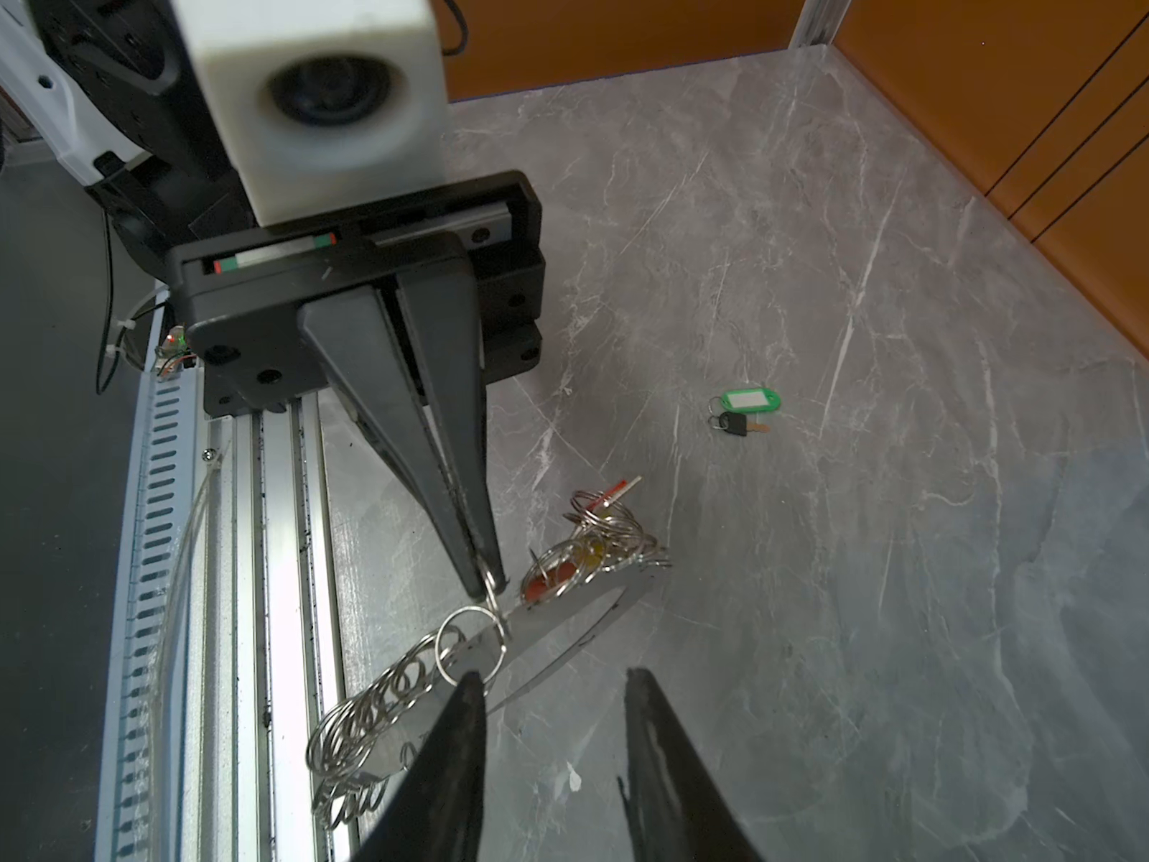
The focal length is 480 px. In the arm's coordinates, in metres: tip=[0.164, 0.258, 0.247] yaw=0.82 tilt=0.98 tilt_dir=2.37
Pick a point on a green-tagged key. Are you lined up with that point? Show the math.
Green-tagged key: at (747, 407)
Where the gripper would land if lowered straight down: (538, 704)
Gap right in the image: about 0.170 m
Gap up in the image: about 0.198 m
Image right, in the arm's axes = (cos(yaw), sin(yaw)) = (cos(0.82), sin(0.82)) = (0.682, 0.731)
Image up, in the arm's axes = (-sin(yaw), cos(yaw)) = (-0.731, 0.682)
Move = gap right * image right + gap up * image up = 0.170 * (0.682, 0.731) + 0.198 * (-0.731, 0.682) = (-0.029, 0.259) m
New position = tip + move = (0.164, 0.258) + (-0.029, 0.259) = (0.135, 0.517) m
Length of the move = sqrt((-0.029)^2 + 0.259^2) = 0.261 m
Lined up (within 0.02 m)? 0.261 >= 0.02, so no
